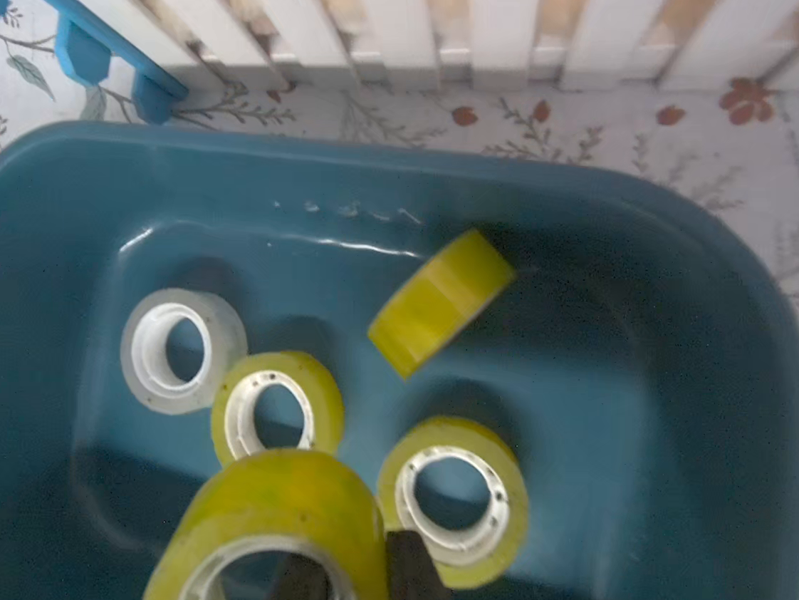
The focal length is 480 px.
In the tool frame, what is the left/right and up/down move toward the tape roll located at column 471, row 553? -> Right by 1.5in, then down by 2.1in.
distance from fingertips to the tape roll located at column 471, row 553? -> 3.1in.
